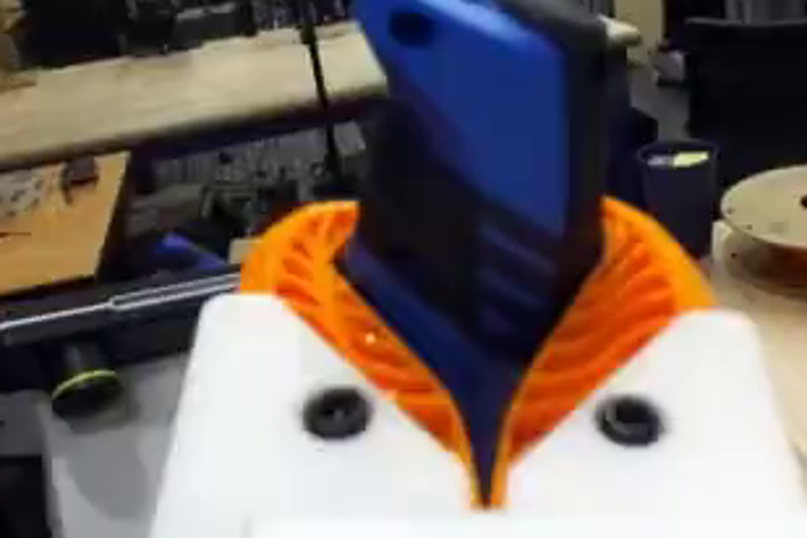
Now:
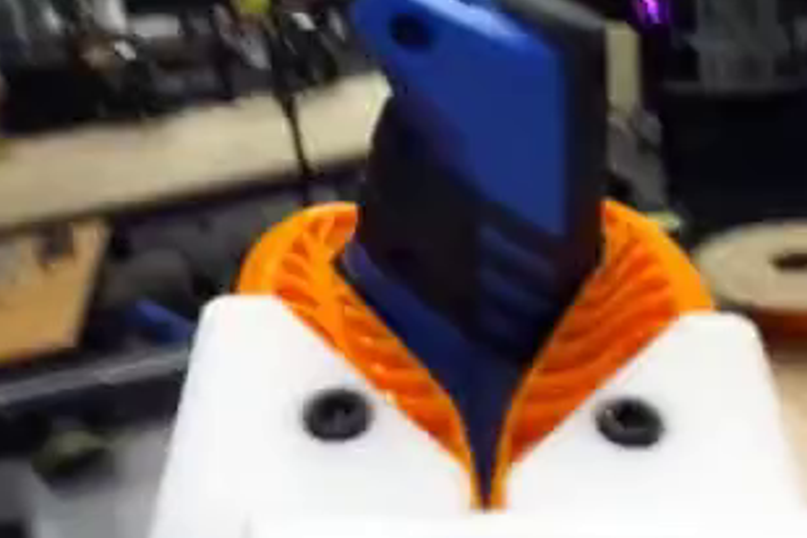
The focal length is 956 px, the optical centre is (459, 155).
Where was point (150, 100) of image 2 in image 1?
[170, 31]
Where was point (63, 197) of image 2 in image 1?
[85, 128]
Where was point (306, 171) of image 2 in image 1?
[326, 106]
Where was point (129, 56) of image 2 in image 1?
out of view
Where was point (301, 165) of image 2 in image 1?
[321, 101]
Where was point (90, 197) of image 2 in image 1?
[111, 129]
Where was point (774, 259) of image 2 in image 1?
[802, 199]
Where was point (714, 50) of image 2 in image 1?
out of view
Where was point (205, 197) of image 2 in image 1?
[225, 127]
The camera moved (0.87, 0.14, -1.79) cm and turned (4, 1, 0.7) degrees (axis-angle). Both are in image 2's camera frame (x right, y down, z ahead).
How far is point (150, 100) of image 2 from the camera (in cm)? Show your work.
In image 1: (170, 31)
Lens distortion: small
Corrected for the turn = (170, 31) rotated by (-4, -1, -0.7) degrees = (153, 102)
Disparity in x = 153 − 150 = 3 px, too small to triangulate
Depth by eye ≈ 343.2 cm
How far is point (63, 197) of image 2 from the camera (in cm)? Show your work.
In image 1: (85, 128)
Lens distortion: small
Corrected for the turn = (85, 128) rotated by (-4, -1, -0.7) degrees = (65, 200)
Disparity in y = 200 − 197 = 3 px, too small to triangulate
Depth by eye ≈ 236.6 cm
